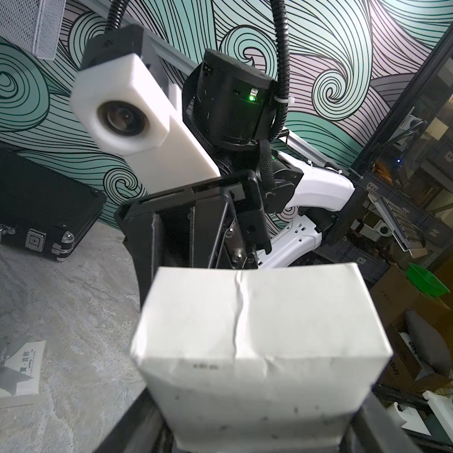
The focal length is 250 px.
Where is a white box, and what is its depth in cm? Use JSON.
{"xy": [262, 351], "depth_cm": 6.6}
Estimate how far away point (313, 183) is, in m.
0.329
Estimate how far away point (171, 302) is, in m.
0.074
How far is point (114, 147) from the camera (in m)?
0.108
